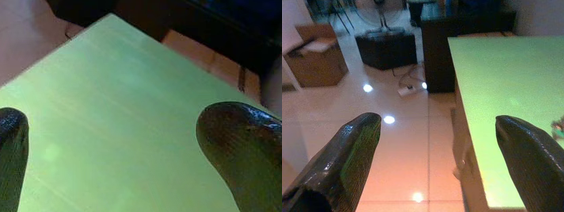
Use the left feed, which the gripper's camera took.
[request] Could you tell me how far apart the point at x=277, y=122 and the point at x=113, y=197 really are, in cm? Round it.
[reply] 28 cm.
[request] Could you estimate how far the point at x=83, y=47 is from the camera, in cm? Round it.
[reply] 53 cm.
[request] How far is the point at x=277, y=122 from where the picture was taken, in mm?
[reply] 85 mm.
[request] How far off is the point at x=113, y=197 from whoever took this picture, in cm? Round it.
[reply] 34 cm.
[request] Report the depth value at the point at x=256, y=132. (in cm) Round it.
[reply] 8 cm.
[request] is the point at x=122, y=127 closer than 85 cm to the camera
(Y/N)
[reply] Y.
